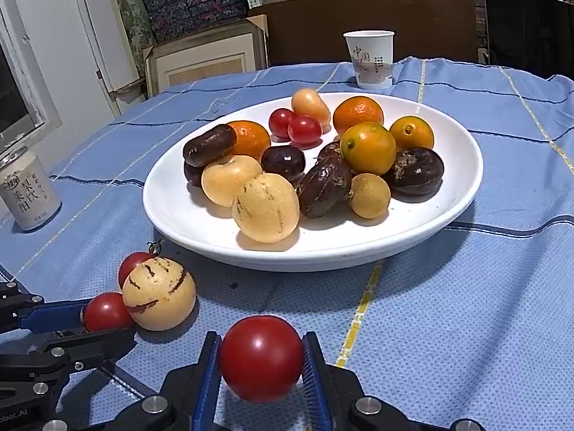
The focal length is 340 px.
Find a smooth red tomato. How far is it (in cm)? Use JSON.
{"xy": [306, 130], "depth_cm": 28.2}
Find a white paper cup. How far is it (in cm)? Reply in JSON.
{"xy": [369, 48], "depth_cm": 37.7}
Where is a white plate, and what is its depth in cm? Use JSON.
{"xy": [163, 196], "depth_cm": 24.4}
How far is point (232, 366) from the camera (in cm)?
11.0
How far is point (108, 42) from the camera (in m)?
1.240
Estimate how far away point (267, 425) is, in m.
0.135
